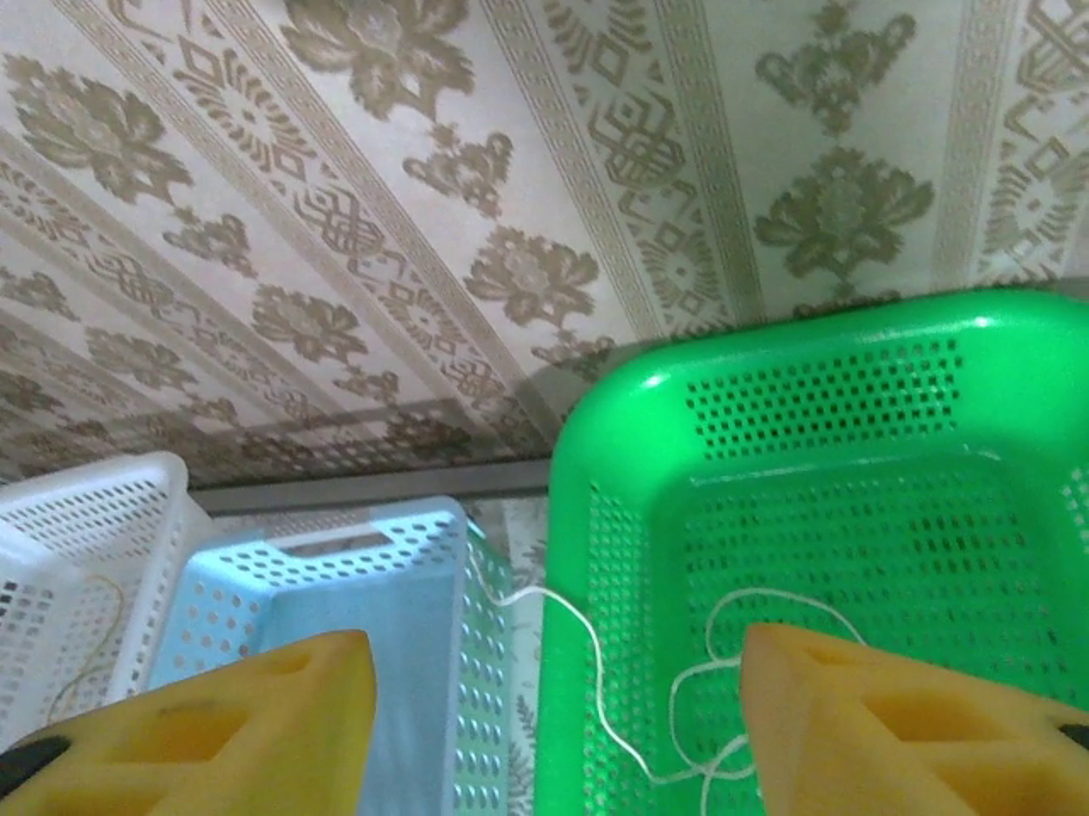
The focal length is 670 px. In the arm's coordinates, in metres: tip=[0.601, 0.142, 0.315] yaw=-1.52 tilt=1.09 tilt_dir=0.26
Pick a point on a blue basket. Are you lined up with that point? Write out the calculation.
Blue basket: pixel (342, 580)
Going straight down, the gripper lands at: (781, 801)
Offset right in the picture ~ -0.264 m
Offset up in the picture ~ 0.143 m
Picture right, in the arm's axes = (cos(yaw), sin(yaw)) = (cos(-1.52), sin(-1.52)) = (0.051, -0.999)
Picture up, in the arm's axes = (-sin(yaw), cos(yaw)) = (0.999, 0.051)
Move = offset right * picture right + offset up * picture up = -0.264 * (0.051, -0.999) + 0.143 * (0.999, 0.051) = (0.129, 0.271) m
Target = tip + move = (0.601, 0.142) + (0.129, 0.271) = (0.730, 0.413) m
Distance to move = sqrt(0.129**2 + 0.271**2) = 0.300 m
Lined up (within 0.02 m)? 0.300 >= 0.02, so no
